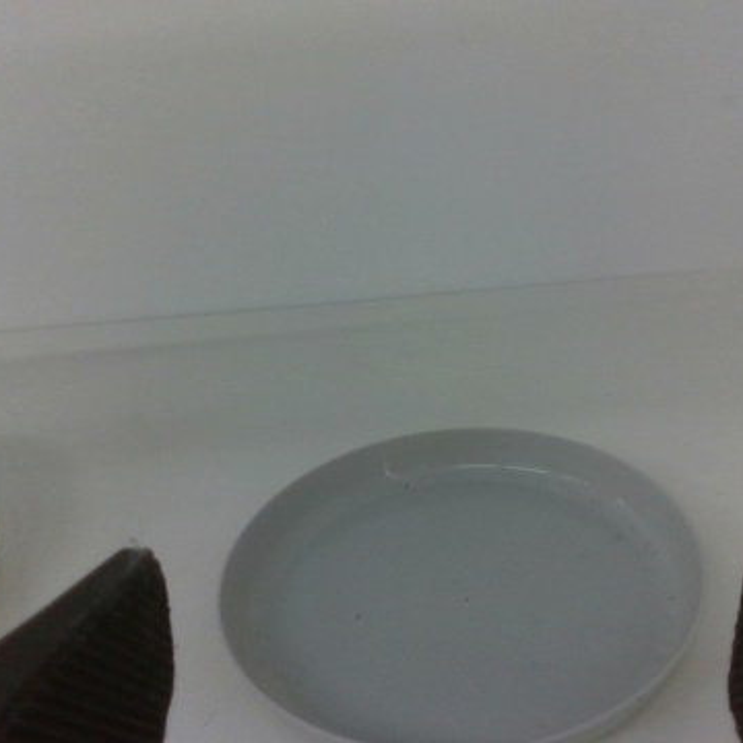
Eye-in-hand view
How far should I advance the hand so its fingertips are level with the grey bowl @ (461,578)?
224 mm.

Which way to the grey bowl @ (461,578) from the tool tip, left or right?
Right.

